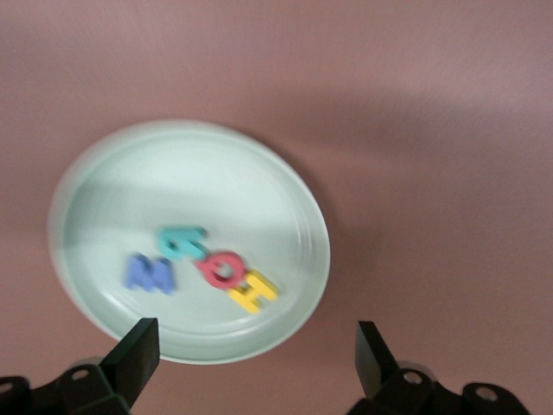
what depth is the mint plate at pixel (113, 187) at
In cm, please.
Answer:
Approximately 24.2 centimetres.
Any idea how far the mint plate at pixel (113, 187) is from point (372, 192)? In cm, please.
Answer:
Approximately 19.3 centimetres.
What distance is point (190, 99) from the camera at? In cm, please.
Answer:
Approximately 22.6 centimetres.
I want to know how far point (175, 260) is from the camera. In cm, please.
Answer:
Approximately 27.1 centimetres.
Range to point (185, 403)? In cm, please.
Answer:
Approximately 34.0 centimetres.
Say whether point (485, 261) sits closer to the lens than point (140, 60) does. Reply YES or NO.
Answer:
NO.
Which is closer to the camera if you compare point (468, 347) and point (372, 192)?
Answer:
Point (372, 192).
